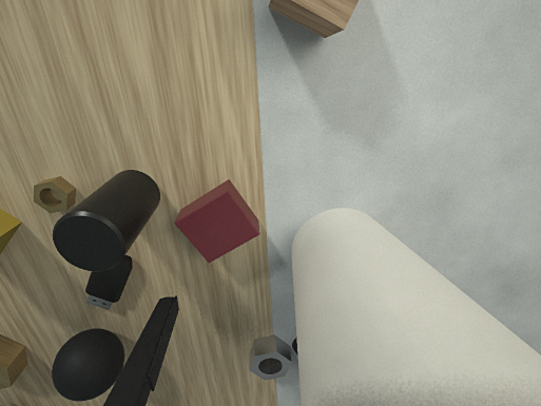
- please estimate depth for the ball at pixel (88,364)
Use millimeters.
- approx. 158 mm
- I want to know how far the cylinder at pixel (107,221) is from the camera. Use millimeters.
- approx. 102 mm
- Is the block at pixel (218,221) out past 90 mm from the camera? Reply YES or NO.
- YES
- Estimate depth: the nut at pixel (269,350). Use millimeters.
- approx. 191 mm
- Distance from the point at (294,172) to the ball at pixel (88,364)? Use millimeters.
- approx. 160 mm
- the depth at the point at (55,134)? Use millimeters.
- approx. 135 mm
- How far is the plug at pixel (109,284) from me, looking through this camera? Use millimeters.
- approx. 165 mm
